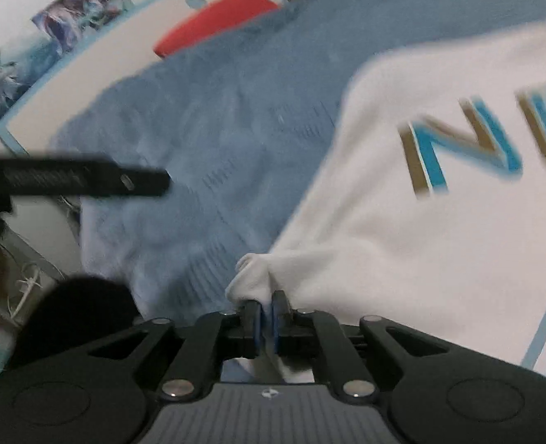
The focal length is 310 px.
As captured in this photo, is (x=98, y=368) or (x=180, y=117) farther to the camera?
(x=180, y=117)

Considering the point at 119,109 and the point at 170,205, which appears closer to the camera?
the point at 170,205

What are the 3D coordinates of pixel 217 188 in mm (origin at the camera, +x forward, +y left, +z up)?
(361, 66, 39)

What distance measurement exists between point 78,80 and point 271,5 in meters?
1.095

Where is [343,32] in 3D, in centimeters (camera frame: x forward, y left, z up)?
(59.0, -16.1, 42.9)

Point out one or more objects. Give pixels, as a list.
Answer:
- shirt [411, 238]

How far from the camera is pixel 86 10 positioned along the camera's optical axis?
101.0cm

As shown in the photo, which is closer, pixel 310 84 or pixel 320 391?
pixel 320 391

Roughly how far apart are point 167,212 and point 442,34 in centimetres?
48.4

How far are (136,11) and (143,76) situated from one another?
1.925 ft

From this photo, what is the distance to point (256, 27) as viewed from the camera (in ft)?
3.562

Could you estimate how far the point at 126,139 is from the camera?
28.12 inches

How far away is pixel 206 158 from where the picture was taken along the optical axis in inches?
17.75

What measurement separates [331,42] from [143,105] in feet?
1.902

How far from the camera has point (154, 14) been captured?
1.191m

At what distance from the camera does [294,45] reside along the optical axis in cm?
72.1

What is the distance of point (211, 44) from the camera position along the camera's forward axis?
1037 millimetres

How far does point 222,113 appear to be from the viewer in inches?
23.04
